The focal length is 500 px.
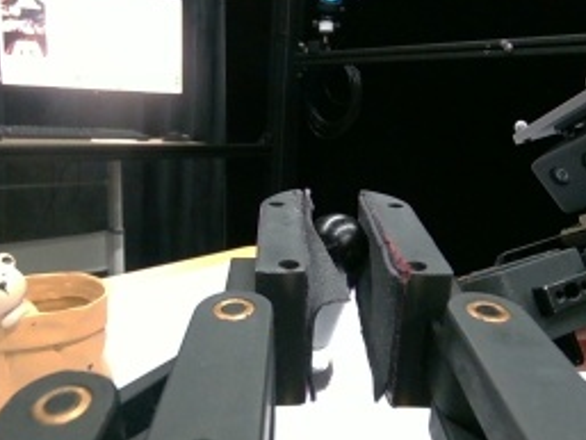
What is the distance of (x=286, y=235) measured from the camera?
9.3cm

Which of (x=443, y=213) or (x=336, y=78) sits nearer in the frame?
(x=443, y=213)

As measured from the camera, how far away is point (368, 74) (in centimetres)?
152.1

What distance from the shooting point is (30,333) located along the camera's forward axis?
25.5cm

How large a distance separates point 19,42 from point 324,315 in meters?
1.835

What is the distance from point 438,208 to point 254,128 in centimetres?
67.0

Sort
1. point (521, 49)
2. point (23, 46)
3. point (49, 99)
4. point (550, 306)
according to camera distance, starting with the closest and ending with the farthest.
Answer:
1. point (550, 306)
2. point (521, 49)
3. point (23, 46)
4. point (49, 99)

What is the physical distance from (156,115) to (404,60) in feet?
3.772

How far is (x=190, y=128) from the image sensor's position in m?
2.228

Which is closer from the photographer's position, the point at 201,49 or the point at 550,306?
the point at 550,306

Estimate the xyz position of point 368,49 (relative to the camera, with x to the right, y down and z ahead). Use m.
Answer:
(0.219, -0.499, 1.438)

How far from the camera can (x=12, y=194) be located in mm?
1737

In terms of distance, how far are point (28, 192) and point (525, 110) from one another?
1.634 m

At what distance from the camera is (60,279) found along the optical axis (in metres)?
0.318

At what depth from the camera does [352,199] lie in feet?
5.172

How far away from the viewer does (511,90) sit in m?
1.196

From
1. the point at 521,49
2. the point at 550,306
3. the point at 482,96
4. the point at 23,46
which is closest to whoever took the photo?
the point at 550,306

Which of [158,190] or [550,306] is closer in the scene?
[550,306]

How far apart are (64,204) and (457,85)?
4.737ft

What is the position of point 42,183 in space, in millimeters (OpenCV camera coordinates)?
(-921, -134, 1790)

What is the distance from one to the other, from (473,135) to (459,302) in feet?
4.253

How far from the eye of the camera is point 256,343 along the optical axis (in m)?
0.065

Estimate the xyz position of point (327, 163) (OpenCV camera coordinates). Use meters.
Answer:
(0.113, -0.191, 1.651)
